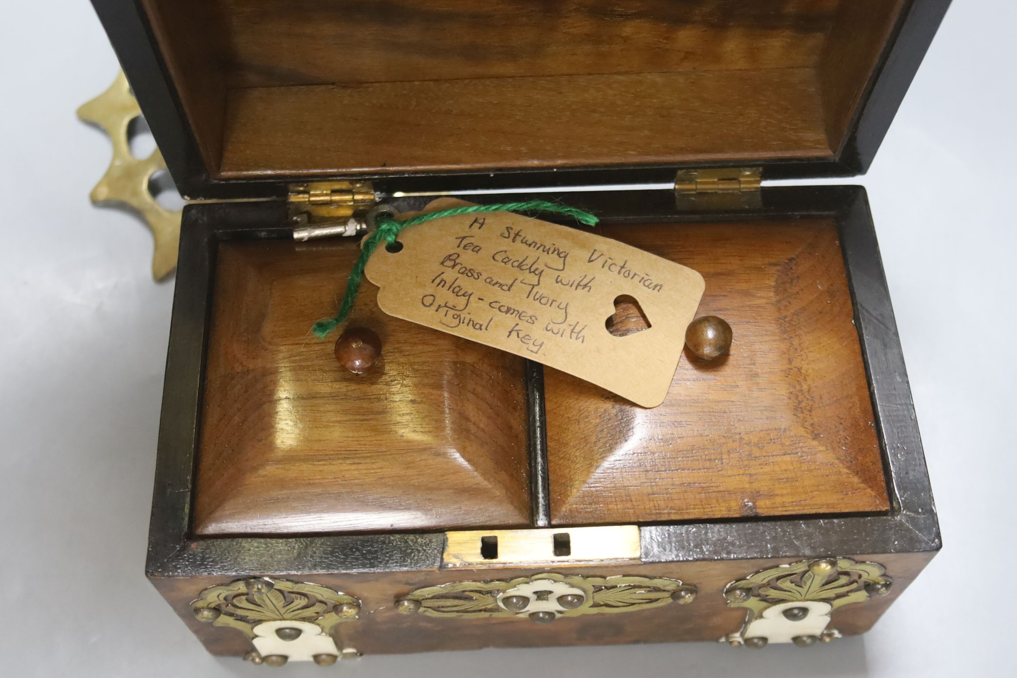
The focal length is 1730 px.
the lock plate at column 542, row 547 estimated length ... 55 millimeters
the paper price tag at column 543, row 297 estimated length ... 97 millimeters
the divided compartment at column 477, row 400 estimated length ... 195 millimeters
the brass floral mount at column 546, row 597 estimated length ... 88 millimeters
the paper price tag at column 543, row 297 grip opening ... 41 millimeters
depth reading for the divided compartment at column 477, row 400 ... 512 millimeters
